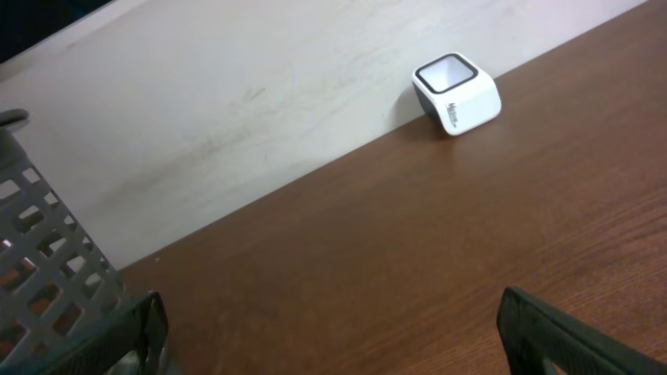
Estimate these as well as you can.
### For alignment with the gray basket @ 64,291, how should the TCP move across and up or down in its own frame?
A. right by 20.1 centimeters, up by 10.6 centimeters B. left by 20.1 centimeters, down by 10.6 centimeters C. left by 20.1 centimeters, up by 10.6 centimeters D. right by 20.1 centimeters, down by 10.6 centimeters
B

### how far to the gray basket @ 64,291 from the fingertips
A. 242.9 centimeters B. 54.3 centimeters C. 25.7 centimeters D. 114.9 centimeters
C

